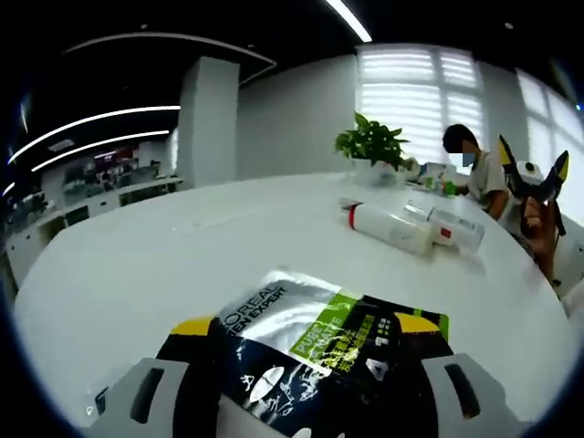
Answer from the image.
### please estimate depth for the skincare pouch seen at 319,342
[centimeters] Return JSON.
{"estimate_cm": 9.8}

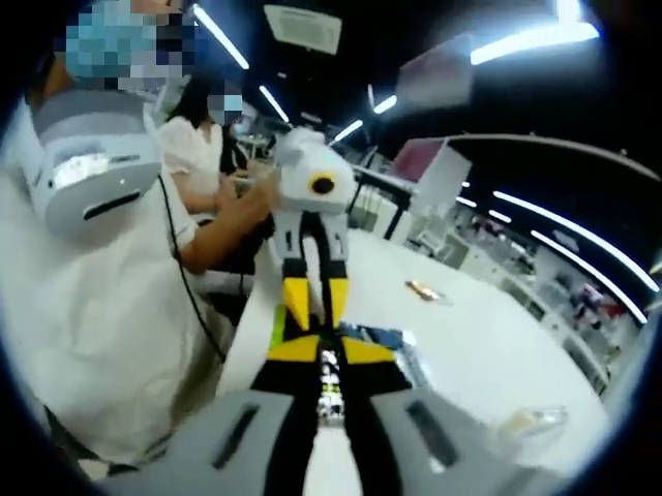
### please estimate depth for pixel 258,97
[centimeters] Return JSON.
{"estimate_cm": 447.9}

